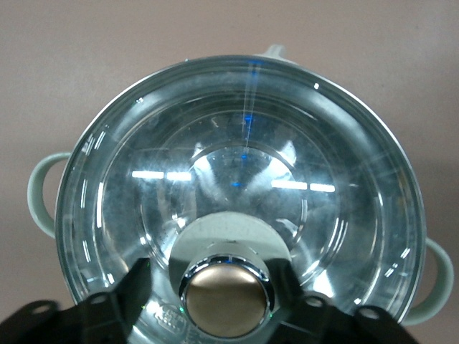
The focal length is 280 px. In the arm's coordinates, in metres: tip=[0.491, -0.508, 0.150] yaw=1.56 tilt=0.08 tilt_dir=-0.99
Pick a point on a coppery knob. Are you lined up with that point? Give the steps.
Coppery knob: at (226, 299)
Where the gripper would land: (214, 280)
Error right in the image ≈ 0.011 m
Error up in the image ≈ 0.010 m (as if seen from straight overhead; perspective puts the point's pixel below the landing spot)
Image right, in the arm's axes = (cos(yaw), sin(yaw)) = (cos(1.56), sin(1.56)) = (0.011, 1.000)
Image up, in the arm's axes = (-sin(yaw), cos(yaw)) = (-1.000, 0.011)
Move = error right * image right + error up * image up = 0.011 * (0.011, 1.000) + 0.010 * (-1.000, 0.011) = (-0.010, 0.011) m
New position = tip + move = (0.491, -0.508) + (-0.010, 0.011) = (0.481, -0.497) m
Distance to move = sqrt((-0.010)^2 + 0.011^2) = 0.015 m
Lined up (within 0.02 m)? 0.015 < 0.02, so yes
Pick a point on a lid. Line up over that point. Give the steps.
Lid: at (237, 172)
Where the gripper would land: (214, 280)
Error right in the image ≈ 0.012 m
Error up in the image ≈ 0.060 m
Image right, in the arm's axes = (cos(yaw), sin(yaw)) = (cos(1.56), sin(1.56)) = (0.011, 1.000)
Image up, in the arm's axes = (-sin(yaw), cos(yaw)) = (-1.000, 0.011)
Move = error right * image right + error up * image up = 0.012 * (0.011, 1.000) + 0.060 * (-1.000, 0.011) = (-0.060, 0.013) m
New position = tip + move = (0.491, -0.508) + (-0.060, 0.013) = (0.431, -0.495) m
Distance to move = sqrt((-0.060)^2 + 0.013^2) = 0.061 m
Lined up before moving (within 0.02 m)? 0.061 >= 0.02, so no
